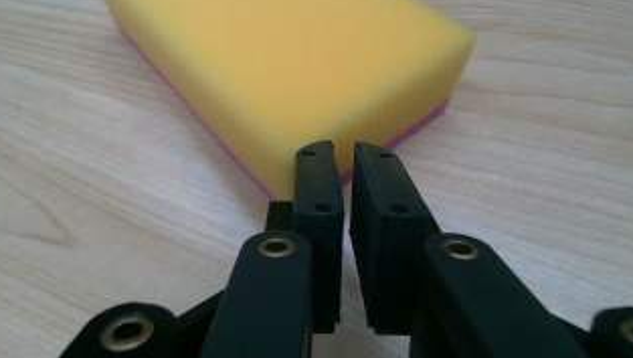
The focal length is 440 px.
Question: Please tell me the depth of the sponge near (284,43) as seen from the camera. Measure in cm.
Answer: 10.7 centimetres

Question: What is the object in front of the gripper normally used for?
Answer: Cleaning and scrubbing

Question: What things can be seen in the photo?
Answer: A sponge, a gripper and a wood-grain surface

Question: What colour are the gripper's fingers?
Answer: Black

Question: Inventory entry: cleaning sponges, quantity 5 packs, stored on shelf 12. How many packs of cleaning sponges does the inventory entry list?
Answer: 5 packs

